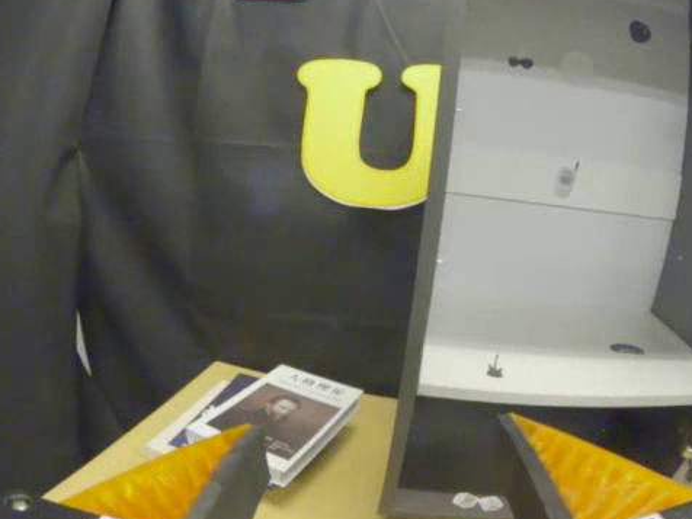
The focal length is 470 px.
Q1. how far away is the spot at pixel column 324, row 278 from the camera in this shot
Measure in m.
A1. 0.919m, roughly.

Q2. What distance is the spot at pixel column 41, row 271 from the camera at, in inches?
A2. Close to 33.2in.

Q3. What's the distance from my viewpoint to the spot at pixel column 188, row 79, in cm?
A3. 88.9cm or so.

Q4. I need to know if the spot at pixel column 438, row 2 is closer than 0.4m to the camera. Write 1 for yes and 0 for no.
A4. 0

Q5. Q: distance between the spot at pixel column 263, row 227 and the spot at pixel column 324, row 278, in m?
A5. ~0.168m

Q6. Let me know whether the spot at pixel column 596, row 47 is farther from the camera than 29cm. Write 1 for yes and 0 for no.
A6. 1

